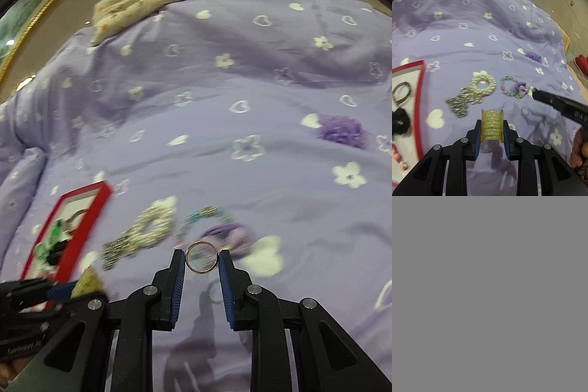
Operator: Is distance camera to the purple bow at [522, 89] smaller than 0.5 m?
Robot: yes
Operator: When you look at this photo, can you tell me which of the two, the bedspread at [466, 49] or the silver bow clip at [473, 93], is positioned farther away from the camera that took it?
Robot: the bedspread
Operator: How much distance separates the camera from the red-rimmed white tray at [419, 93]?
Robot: 0.156 m
